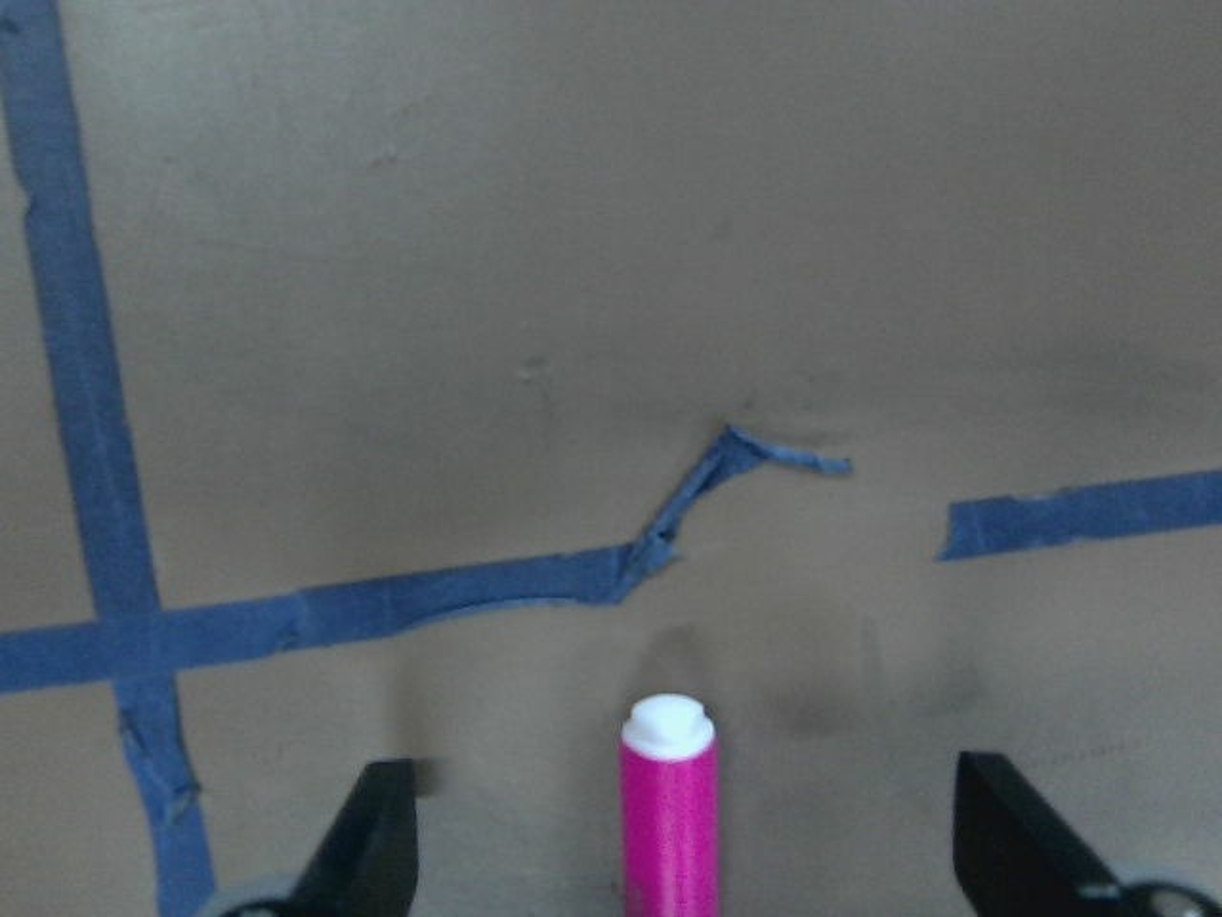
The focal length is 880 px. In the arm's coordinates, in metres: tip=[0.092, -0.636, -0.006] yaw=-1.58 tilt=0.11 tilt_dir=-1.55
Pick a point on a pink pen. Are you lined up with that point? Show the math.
Pink pen: pixel (669, 810)
Where the gripper would land: (681, 784)
Error right in the image ≈ -0.005 m
Error up in the image ≈ 0.004 m
Image right, in the arm's axes = (cos(yaw), sin(yaw)) = (cos(-1.58), sin(-1.58)) = (-0.009, -1.000)
Image up, in the arm's axes = (-sin(yaw), cos(yaw)) = (1.000, -0.009)
Move = error right * image right + error up * image up = -0.005 * (-0.009, -1.000) + 0.004 * (1.000, -0.009) = (0.004, 0.005) m
Target = tip + move = (0.092, -0.636) + (0.004, 0.005) = (0.096, -0.631) m
Distance to move = sqrt(0.004^2 + 0.005^2) = 0.006 m
Lined up (within 0.02 m)? 0.006 < 0.02, so yes
